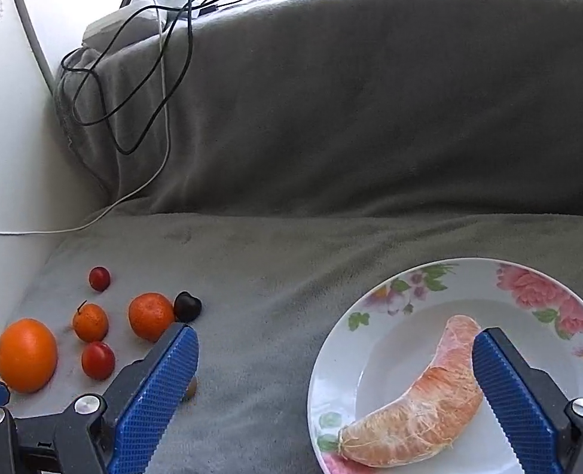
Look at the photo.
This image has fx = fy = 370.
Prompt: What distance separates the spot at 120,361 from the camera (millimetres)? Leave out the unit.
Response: 287

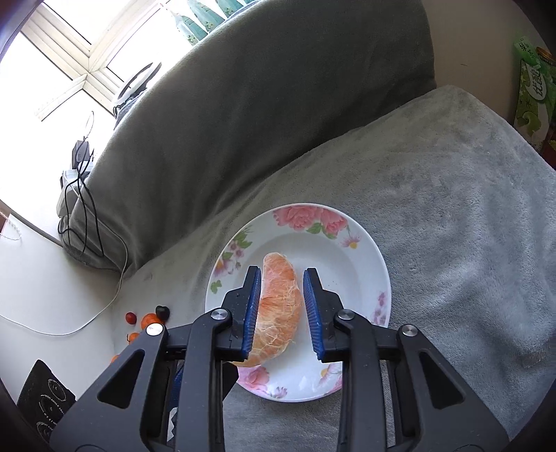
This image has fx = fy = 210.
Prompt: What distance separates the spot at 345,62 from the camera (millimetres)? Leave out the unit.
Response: 195

